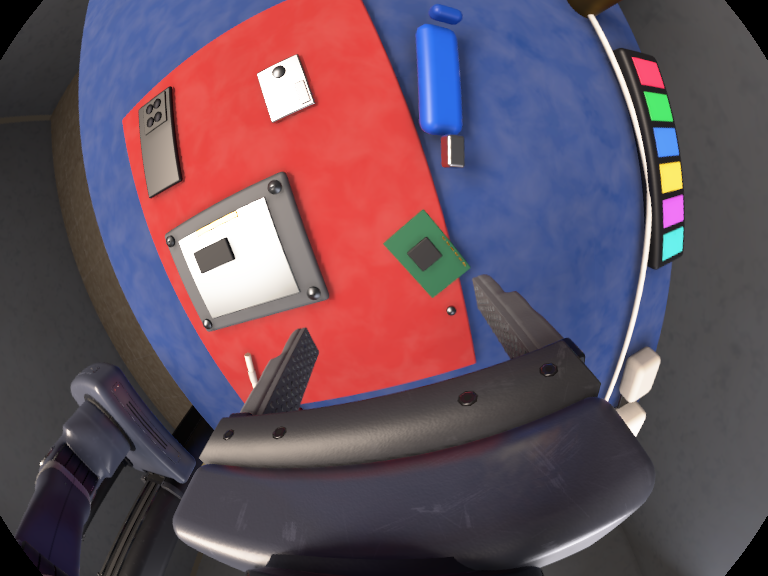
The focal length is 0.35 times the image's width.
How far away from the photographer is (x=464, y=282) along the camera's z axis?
12.99 inches

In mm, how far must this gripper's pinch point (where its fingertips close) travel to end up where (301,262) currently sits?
179

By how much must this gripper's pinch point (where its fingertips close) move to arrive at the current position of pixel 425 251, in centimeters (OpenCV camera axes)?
(4.2, -5.8, 14.1)

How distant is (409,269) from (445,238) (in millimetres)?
54

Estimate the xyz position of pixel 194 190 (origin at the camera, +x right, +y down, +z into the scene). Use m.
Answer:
(-0.246, -0.126, 0.273)

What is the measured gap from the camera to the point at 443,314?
13.09 inches

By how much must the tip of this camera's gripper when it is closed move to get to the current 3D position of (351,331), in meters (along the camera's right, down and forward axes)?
(-0.046, 0.039, 0.188)

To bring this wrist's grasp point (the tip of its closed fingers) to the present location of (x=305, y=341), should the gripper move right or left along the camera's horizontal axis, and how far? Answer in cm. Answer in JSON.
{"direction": "left", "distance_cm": 5.0}

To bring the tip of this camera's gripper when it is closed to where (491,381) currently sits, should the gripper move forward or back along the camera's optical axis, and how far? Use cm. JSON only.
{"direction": "back", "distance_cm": 9.7}

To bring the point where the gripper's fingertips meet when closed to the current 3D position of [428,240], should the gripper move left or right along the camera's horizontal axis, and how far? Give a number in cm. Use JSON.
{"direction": "right", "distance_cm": 4.5}

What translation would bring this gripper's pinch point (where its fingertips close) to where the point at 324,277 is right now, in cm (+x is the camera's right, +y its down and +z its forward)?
(-7.5, -3.0, 16.1)

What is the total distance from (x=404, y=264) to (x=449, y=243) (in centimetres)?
5.7

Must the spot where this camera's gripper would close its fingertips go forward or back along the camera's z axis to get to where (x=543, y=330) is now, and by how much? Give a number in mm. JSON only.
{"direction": "back", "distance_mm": 72}

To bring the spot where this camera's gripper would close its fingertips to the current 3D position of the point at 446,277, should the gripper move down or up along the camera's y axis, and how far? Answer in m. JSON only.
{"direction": "up", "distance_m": 0.030}

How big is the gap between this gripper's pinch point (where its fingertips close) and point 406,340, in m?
0.200

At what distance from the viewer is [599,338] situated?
36.5cm

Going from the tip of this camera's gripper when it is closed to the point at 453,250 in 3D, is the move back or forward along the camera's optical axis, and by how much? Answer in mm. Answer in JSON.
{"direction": "forward", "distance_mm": 142}

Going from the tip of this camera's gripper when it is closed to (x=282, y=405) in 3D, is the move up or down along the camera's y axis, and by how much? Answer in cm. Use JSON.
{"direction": "down", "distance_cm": 3.5}

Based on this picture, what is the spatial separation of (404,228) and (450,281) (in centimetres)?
8.4

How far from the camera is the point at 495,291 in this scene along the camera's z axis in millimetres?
121
